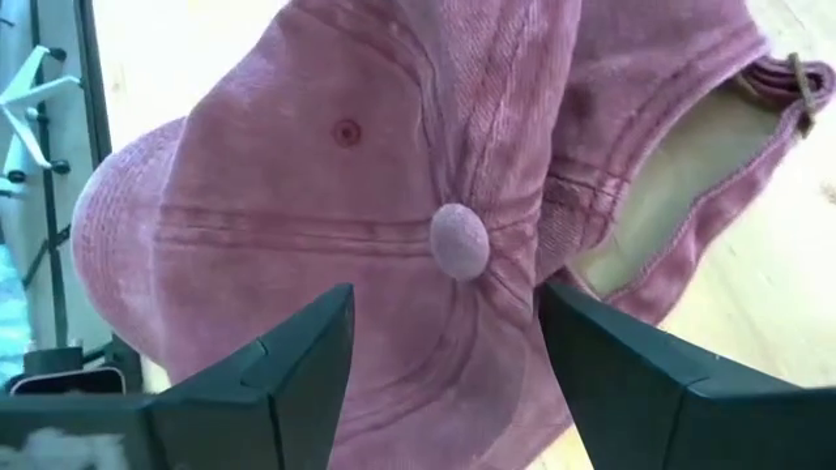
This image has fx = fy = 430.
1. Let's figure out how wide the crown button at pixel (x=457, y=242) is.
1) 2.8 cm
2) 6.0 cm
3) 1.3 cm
3
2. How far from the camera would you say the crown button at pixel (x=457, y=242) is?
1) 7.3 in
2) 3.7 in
2
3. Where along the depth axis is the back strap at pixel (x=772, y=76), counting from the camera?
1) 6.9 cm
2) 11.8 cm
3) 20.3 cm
2
